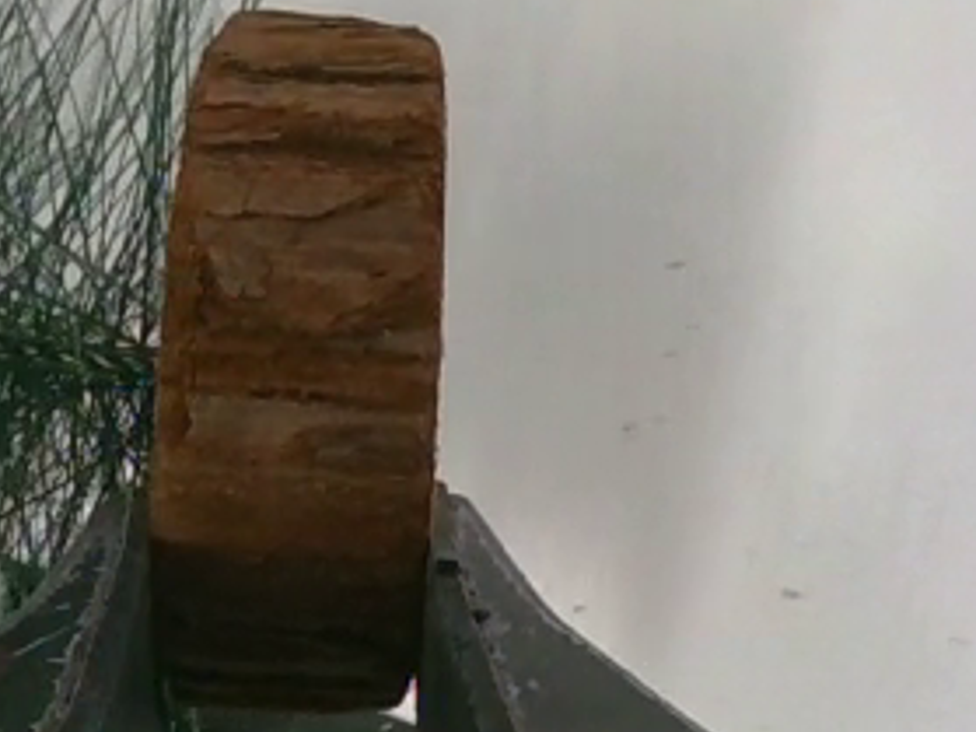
Edge to edge, the brown disc spans 25 millimeters.
The estimated length of the brown disc is 69 millimeters.
Relative to the camera, the brown disc sits at a depth of 123 millimeters.
